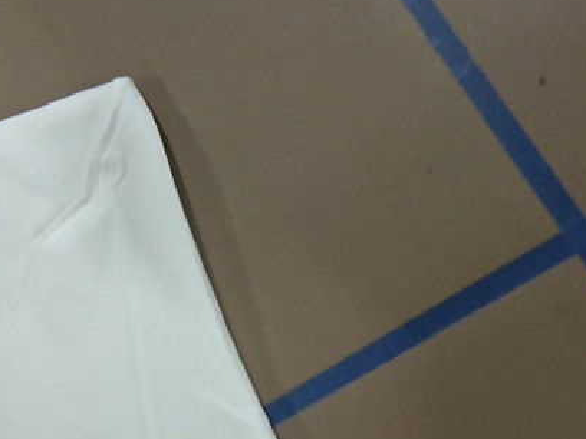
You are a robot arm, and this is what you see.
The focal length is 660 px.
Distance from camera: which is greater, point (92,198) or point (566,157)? point (92,198)
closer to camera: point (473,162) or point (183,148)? point (473,162)
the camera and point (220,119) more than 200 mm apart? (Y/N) Y
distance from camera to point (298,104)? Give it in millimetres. 279 mm
